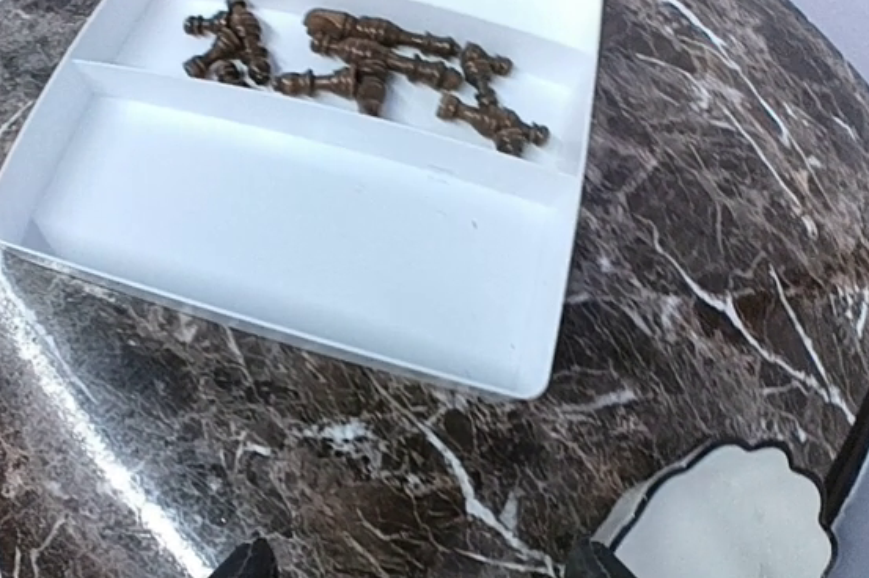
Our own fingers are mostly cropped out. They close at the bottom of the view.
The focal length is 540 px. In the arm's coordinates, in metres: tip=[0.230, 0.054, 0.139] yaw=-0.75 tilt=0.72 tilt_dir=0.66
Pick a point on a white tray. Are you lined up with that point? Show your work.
White tray: pixel (393, 244)
Where the gripper would land if lowered vertically: (381, 500)
Offset right in the picture ≈ 0.005 m
Offset up in the picture ≈ 0.114 m
Picture right, in the arm's axes = (cos(yaw), sin(yaw)) = (cos(-0.75), sin(-0.75)) = (0.732, -0.682)
Picture up, in the arm's axes = (-sin(yaw), cos(yaw)) = (0.682, 0.732)
Move = offset right · picture right + offset up · picture up = 0.005 · (0.732, -0.682) + 0.114 · (0.682, 0.732) = (0.081, 0.080) m
Target = tip + move = (0.230, 0.054) + (0.081, 0.080) = (0.311, 0.134) m
Length of the move = √(0.081² + 0.080²) = 0.114 m
Lined up (within 0.02 m)? 0.114 ≥ 0.02, so no
